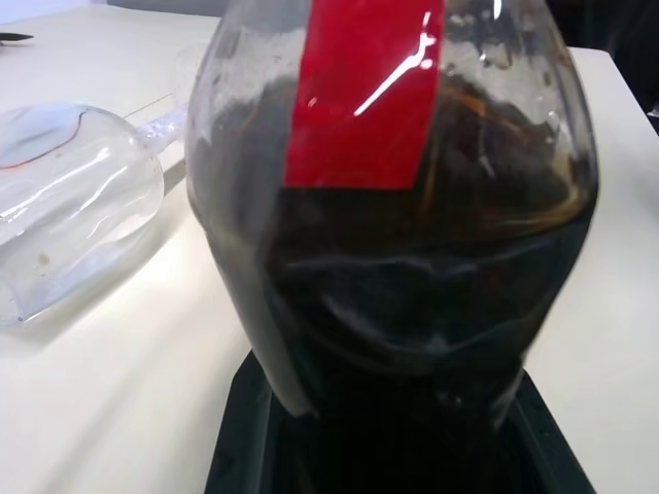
### Find the depth of the surface at <96, 440>. Give it in millimeters. Leave out the unit.
121

### Estimate the real-world distance between the surface at <124, 265> and the surface at <68, 383>. Give it in millimeters. Leave out the unit.
60

### Which of the two, the surface at <535, 426> or the surface at <68, 383>, is further from the camera?
surface at <68, 383>

### Estimate the distance from the camera to the surface at <63, 433>. Give it in millimeters. Leave out the unit.
122

### Identify the one closer to the camera: the surface at <124, 265> or the surface at <550, 420>.
surface at <550, 420>

